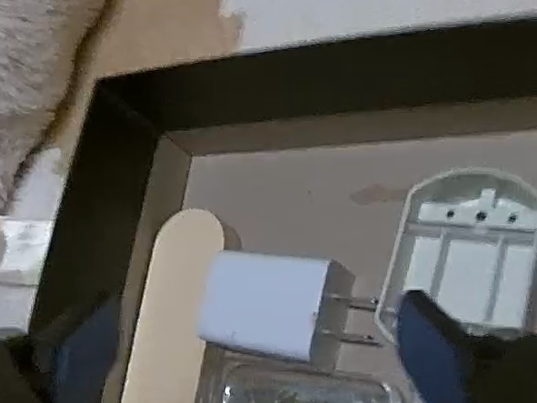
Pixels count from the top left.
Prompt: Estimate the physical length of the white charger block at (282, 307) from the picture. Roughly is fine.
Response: 5 centimetres

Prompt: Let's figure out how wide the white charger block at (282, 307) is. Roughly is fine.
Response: 3 centimetres

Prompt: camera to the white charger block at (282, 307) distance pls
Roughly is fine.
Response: 22 centimetres

